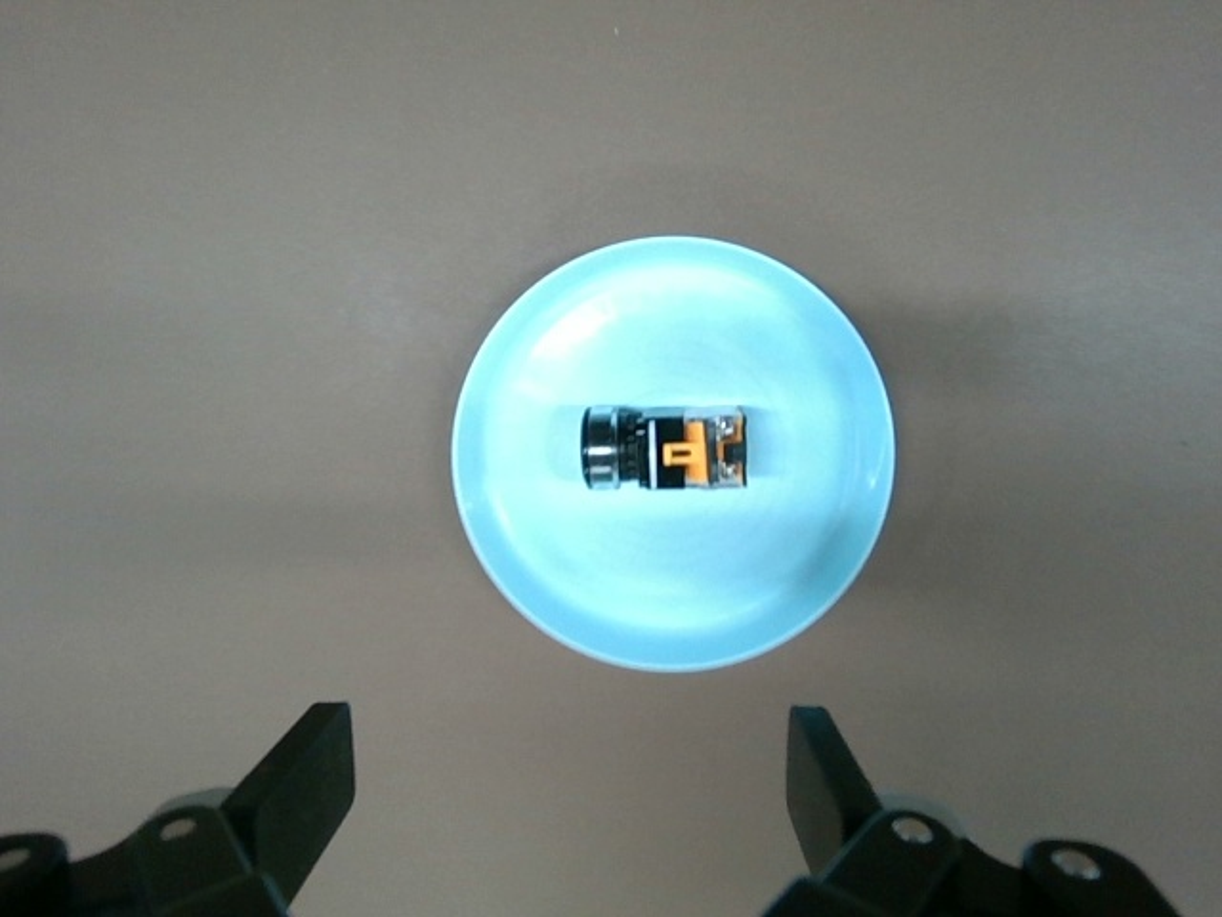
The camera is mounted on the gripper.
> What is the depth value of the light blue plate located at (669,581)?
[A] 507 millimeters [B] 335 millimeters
[B]
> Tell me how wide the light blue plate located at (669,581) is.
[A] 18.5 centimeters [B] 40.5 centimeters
[A]
